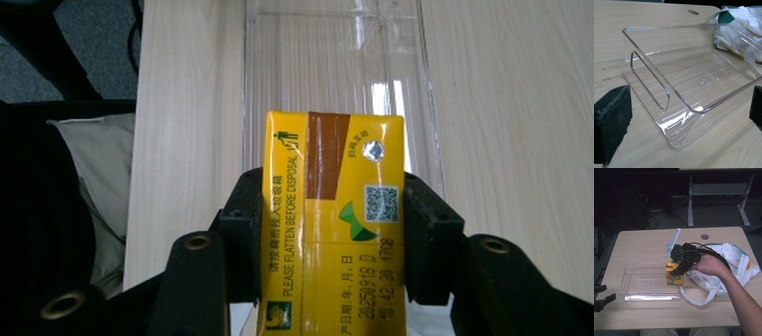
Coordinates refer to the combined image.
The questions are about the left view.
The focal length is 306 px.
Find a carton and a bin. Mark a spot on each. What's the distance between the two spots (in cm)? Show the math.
Carton: pixel (332, 216), depth ≈ 6.9 cm
Bin: pixel (280, 77), depth ≈ 32.7 cm
Difference across the image ≈ 11.1 cm
Depth difference = 32.7 - 6.9 = 25.8 cm
Total distance = √(difference across the image² + depth difference²) = √(11.1² + 25.8²) = 28.1 cm
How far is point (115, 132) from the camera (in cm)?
38.6
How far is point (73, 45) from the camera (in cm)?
97.5
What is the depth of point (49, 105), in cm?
48.3
